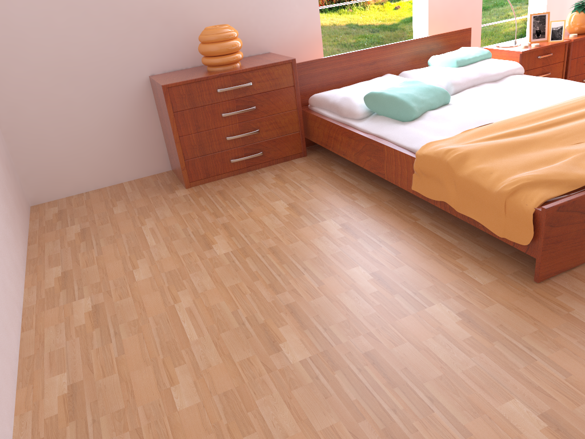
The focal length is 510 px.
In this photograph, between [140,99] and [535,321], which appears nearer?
[535,321]

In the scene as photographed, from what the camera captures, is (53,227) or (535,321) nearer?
(535,321)

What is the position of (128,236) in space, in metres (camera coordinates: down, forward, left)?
(0.09, 2.56, 0.83)

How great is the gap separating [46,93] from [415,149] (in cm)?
211

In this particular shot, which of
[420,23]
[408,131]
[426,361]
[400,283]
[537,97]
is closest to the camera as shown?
[426,361]

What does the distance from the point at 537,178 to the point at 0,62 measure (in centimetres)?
275

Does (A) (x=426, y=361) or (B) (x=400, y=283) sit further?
(B) (x=400, y=283)

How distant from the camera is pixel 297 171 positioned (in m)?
3.08

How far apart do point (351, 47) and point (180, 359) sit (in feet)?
16.2

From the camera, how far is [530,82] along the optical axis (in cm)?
307

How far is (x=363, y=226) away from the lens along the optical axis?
92.3 inches

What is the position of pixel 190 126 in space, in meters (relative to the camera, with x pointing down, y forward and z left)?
(-0.54, 2.93, 0.59)

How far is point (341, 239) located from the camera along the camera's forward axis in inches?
89.1

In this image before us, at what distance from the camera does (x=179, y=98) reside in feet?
9.32

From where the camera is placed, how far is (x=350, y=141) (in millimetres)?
2791

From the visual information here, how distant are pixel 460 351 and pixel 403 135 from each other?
1231 millimetres

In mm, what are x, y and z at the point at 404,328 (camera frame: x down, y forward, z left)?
(361, 1673, -371)

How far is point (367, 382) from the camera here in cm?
148

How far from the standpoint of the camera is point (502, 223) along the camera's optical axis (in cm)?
184

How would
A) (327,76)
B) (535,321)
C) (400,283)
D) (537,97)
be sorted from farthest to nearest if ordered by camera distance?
(327,76) → (537,97) → (400,283) → (535,321)

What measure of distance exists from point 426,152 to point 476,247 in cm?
46

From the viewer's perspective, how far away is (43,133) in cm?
299

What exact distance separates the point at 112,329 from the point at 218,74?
161cm
